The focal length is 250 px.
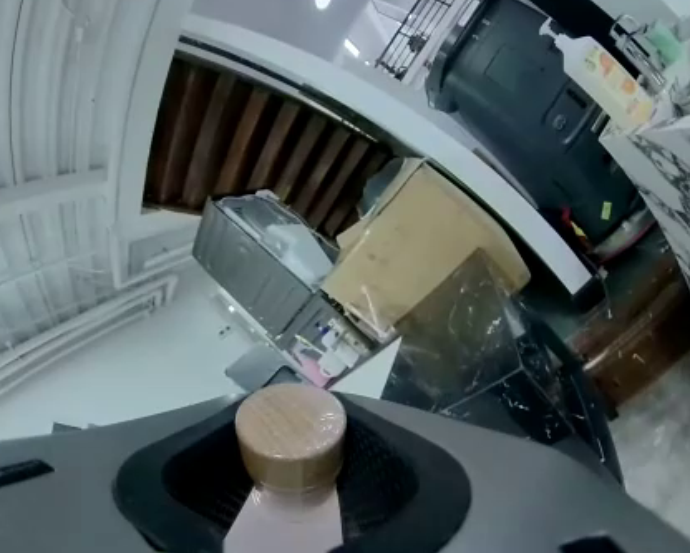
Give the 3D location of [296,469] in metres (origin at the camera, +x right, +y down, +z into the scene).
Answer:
(-0.014, 0.064, 0.071)

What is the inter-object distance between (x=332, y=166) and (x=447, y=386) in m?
2.388

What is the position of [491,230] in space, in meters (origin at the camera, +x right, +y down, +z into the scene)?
(0.416, -0.127, 0.671)

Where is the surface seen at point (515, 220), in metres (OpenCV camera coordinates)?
(0.587, -0.186, 0.792)

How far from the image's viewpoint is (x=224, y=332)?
2811 mm

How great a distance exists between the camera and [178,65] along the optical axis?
111.5 cm

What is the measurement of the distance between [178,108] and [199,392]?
2.590 m

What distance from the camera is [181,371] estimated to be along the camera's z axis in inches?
87.31

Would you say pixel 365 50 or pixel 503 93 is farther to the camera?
pixel 365 50

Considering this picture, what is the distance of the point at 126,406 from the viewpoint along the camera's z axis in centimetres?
168.8

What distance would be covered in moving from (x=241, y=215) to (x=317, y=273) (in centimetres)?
56.7

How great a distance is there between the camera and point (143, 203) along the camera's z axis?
164.8cm

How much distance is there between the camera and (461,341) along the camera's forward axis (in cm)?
41.8

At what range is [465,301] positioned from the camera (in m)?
0.524

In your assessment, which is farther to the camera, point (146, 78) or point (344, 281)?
point (146, 78)

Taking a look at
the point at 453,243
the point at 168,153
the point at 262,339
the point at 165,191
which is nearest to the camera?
the point at 453,243

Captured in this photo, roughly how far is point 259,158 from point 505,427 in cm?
232.8

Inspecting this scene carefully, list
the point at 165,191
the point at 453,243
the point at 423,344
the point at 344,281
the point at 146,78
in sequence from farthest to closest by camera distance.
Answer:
the point at 165,191, the point at 146,78, the point at 344,281, the point at 453,243, the point at 423,344

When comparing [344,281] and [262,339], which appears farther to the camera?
[262,339]

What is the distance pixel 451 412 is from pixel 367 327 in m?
0.536

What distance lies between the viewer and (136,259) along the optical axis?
192.6 cm

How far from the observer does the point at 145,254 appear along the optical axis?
6.532 feet

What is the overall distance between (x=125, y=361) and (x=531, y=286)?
3172 millimetres
